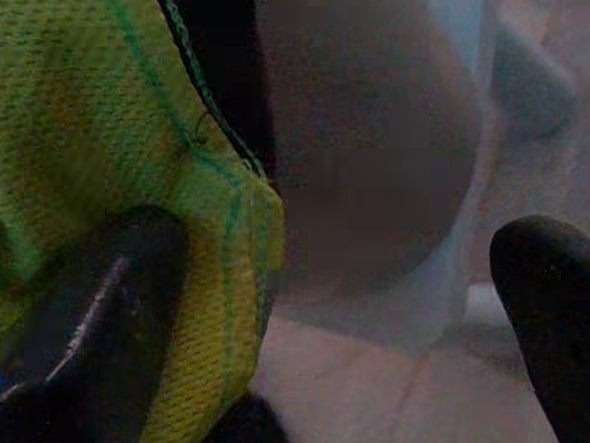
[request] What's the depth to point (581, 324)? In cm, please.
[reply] Approximately 7.2 centimetres.
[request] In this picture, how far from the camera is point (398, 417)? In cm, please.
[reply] Roughly 63.1 centimetres.
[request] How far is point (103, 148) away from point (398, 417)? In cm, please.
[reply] Roughly 61.6 centimetres.
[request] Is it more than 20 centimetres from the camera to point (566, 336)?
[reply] no
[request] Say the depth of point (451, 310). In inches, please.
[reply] Around 14.3 inches.
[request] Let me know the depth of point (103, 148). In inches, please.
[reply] Depth: 3.7 inches.
